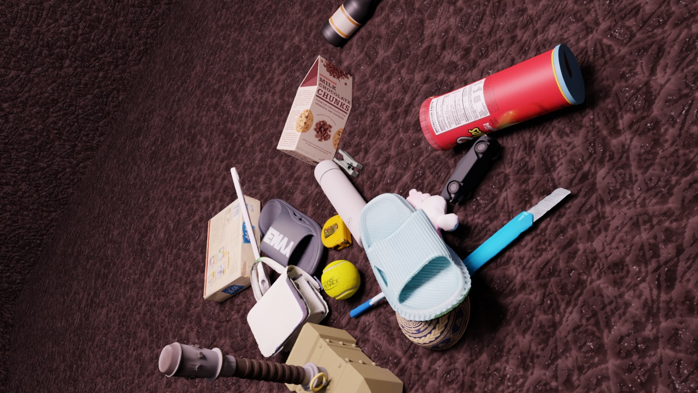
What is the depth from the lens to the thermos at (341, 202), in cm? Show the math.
Opposite edges: (314, 172), (362, 245)
Real size parallel to the image plane ≈ 16.0 cm
Size in pixels = √((362 − 314)² + (245 − 172)²) = 87 px
Focal length ≈ 500 px
Depth = focal length × real size / size in pixels = 500 × 16.0 / 87 = 92.0 cm
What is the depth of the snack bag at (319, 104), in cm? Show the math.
Opposite edges: (335, 66), (300, 160)
Real size parallel to the image plane ≈ 20.9 cm
Size in pixels = √((335 − 300)² + (160 − 66)²) = 100 px
Depth = focal length × real size / size in pixels = 500 × 20.9 / 100 = 104.5 cm
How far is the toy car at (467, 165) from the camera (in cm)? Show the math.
Opposite edges: (494, 138), (447, 201)
Real size parallel to the image plane ≈ 11.4 cm
Size in pixels = √((494 − 447)² + (201 − 138)²) = 79 px
Depth = focal length × real size / size in pixels = 500 × 11.4 / 79 = 72.2 cm
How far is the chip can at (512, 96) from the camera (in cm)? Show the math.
Opposite edges: (420, 125), (581, 70)
Real size parallel to the image plane ≈ 24.3 cm
Size in pixels = √((581 − 420)² + (125 − 70)²) = 170 px
Depth = focal length × real size / size in pixels = 500 × 24.3 / 170 = 71.5 cm
